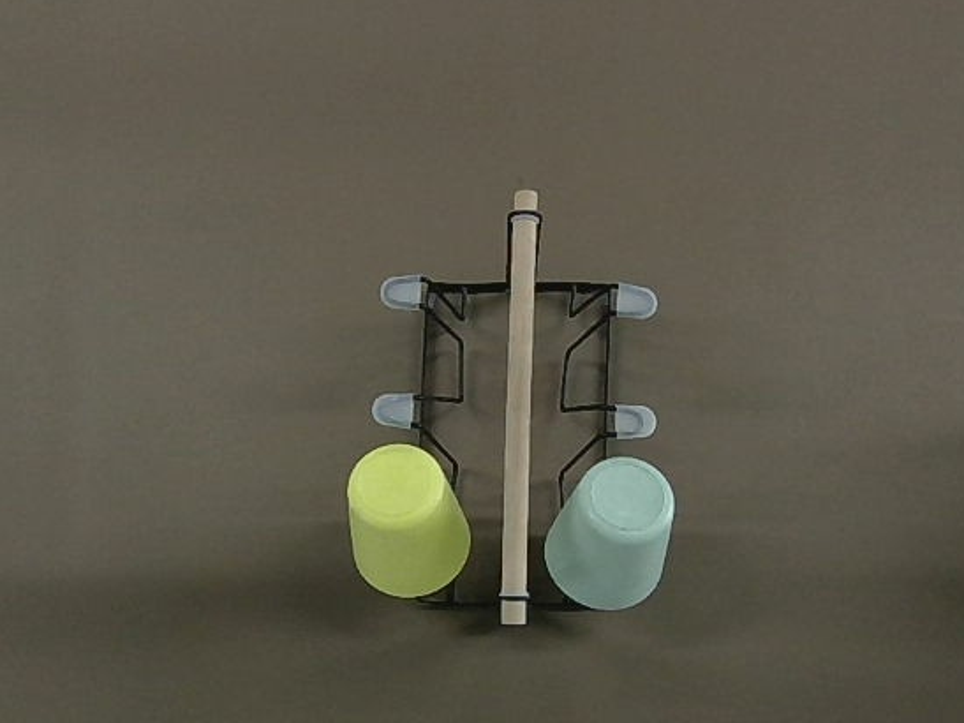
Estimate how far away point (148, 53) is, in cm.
89.2
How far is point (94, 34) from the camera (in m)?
0.892
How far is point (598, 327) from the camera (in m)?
0.857
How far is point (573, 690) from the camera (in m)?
0.841
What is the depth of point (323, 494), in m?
0.852
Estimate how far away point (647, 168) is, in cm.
88.2
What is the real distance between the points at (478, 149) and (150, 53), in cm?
25.3
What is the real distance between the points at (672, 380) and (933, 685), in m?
0.279
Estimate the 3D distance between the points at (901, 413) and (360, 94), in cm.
45.5
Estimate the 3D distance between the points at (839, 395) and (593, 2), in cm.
34.1
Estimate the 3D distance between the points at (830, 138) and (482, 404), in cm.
32.2
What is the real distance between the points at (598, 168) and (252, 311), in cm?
27.2
